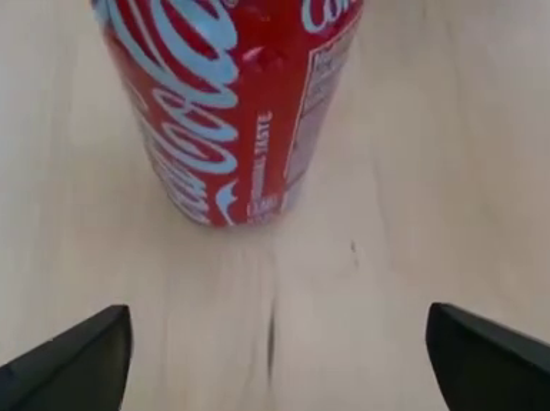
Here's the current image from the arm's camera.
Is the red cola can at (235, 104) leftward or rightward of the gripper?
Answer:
left
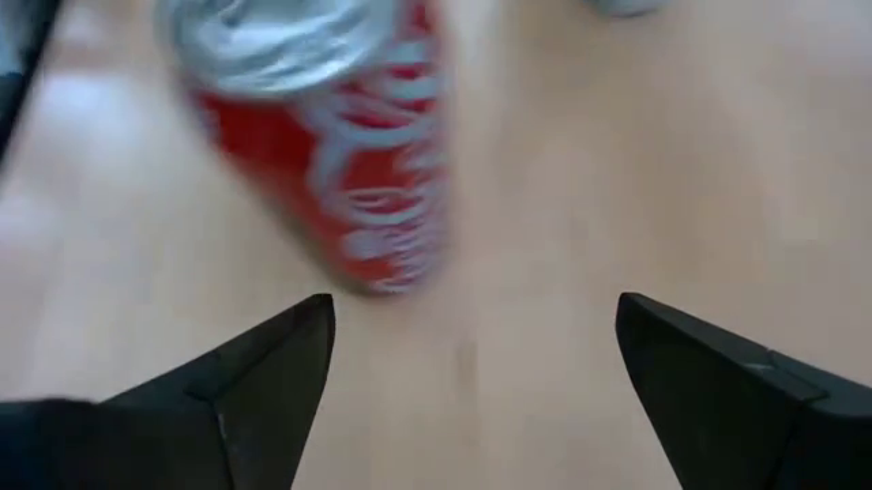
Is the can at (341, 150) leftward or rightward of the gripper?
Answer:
left
